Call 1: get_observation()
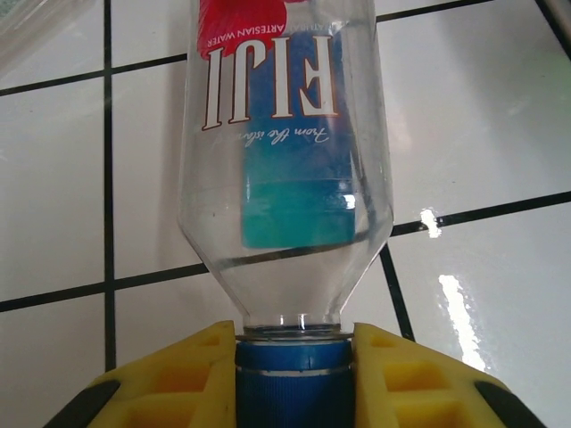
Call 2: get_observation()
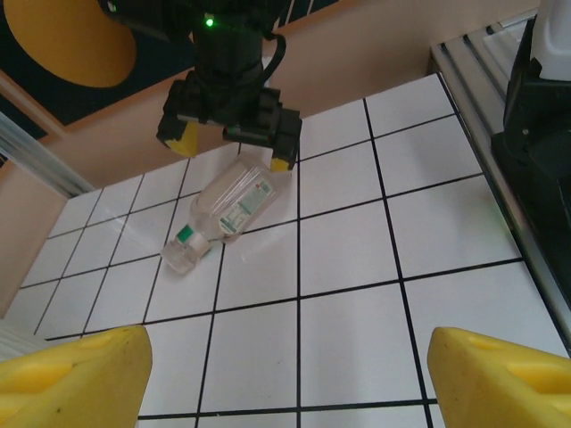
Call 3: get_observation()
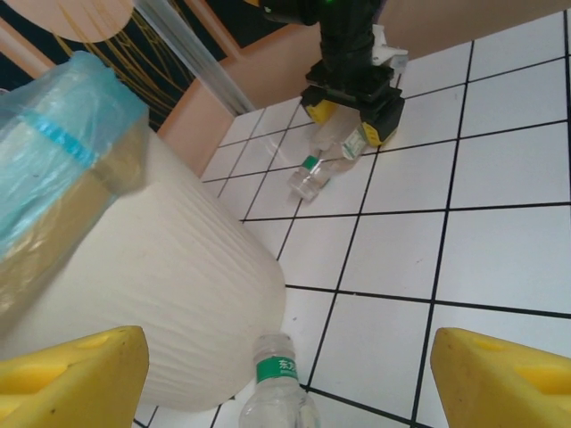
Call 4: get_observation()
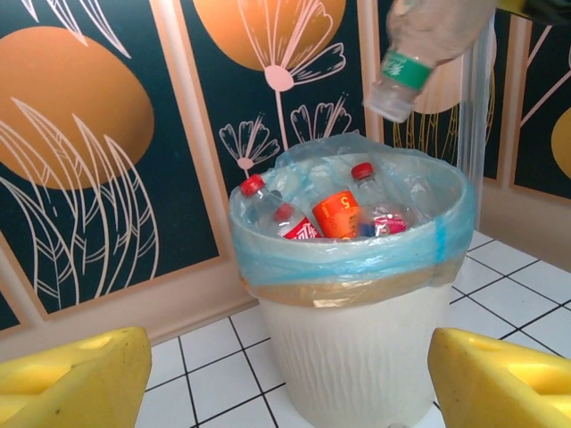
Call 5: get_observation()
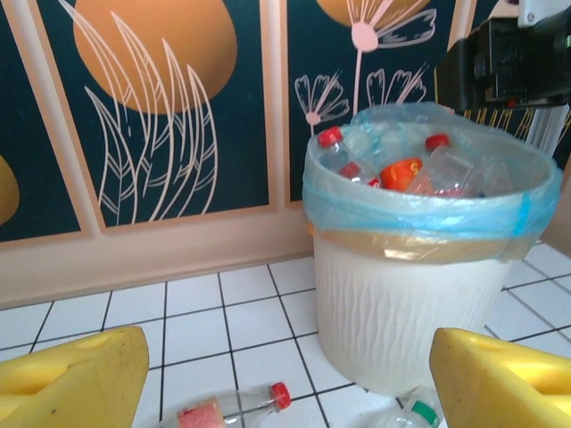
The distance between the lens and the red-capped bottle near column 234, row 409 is 45.0 centimeters.
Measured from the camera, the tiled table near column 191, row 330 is 57.0 centimeters away.
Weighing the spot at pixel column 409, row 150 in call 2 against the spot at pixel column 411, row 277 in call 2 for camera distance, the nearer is the spot at pixel column 411, row 277 in call 2.
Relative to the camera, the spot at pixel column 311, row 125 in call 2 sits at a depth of 51.3 centimeters.
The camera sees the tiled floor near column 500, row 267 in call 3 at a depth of 29.6 centimeters.
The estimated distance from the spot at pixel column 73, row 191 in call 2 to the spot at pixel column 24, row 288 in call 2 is 23.8 centimeters.
